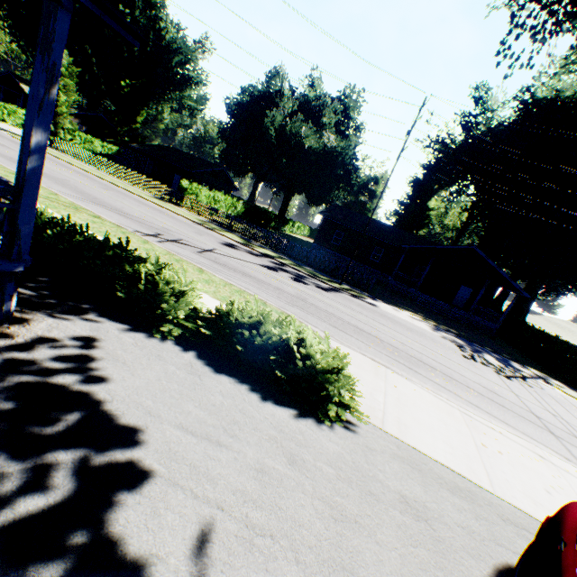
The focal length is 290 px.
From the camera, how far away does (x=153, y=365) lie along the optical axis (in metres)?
4.83

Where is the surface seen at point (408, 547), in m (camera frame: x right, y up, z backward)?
(1.48, -3.18, -3.54)

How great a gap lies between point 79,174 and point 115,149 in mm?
37923

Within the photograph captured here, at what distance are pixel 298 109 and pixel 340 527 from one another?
47.5 m

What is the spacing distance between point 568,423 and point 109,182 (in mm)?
30951

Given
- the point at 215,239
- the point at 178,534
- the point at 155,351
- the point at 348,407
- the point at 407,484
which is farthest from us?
the point at 215,239

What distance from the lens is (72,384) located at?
12.6ft

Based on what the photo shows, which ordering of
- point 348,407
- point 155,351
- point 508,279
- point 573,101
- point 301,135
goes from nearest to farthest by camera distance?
point 155,351
point 348,407
point 508,279
point 301,135
point 573,101

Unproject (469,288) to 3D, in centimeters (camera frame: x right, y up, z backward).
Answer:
(1925, 5, -3072)

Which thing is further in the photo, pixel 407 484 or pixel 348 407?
pixel 348 407

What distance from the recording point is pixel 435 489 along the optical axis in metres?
4.69

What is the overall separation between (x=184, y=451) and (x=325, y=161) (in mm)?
42145

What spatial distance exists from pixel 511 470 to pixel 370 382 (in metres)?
3.22

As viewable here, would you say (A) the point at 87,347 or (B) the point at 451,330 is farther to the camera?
(B) the point at 451,330

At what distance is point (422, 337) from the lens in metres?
14.6

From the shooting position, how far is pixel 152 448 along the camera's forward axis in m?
3.45

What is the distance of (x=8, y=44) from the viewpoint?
75375 millimetres

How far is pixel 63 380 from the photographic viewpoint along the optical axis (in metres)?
3.87

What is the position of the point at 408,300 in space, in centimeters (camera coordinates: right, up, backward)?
(1139, -115, -2730)

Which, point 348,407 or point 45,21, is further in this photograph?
point 348,407

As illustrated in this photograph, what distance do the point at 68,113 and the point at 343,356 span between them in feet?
131

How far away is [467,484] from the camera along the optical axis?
16.8 ft

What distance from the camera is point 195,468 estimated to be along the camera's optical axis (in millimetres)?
3424
